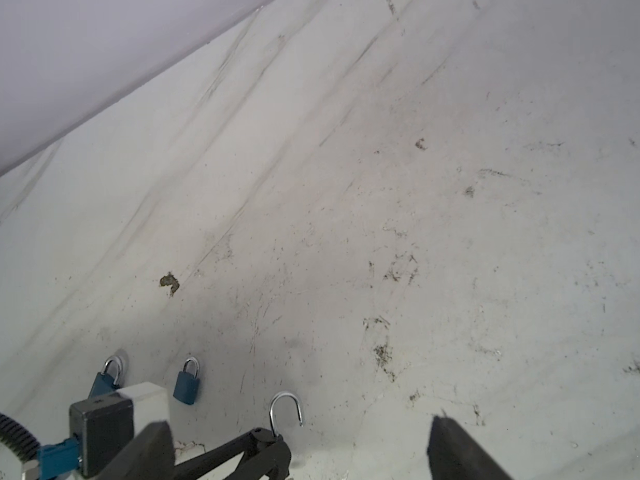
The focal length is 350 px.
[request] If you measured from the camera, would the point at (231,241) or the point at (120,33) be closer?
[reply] That would be the point at (231,241).
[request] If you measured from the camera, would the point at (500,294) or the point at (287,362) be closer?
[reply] That would be the point at (500,294).
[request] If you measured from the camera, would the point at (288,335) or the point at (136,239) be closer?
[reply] That would be the point at (288,335).
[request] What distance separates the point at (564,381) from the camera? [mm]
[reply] Approximately 242 mm.
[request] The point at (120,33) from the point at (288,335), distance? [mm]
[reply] Roughly 411 mm.
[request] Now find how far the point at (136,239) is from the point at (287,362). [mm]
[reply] Just about 257 mm.
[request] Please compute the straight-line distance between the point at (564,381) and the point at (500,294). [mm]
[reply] Somewhere around 62 mm.
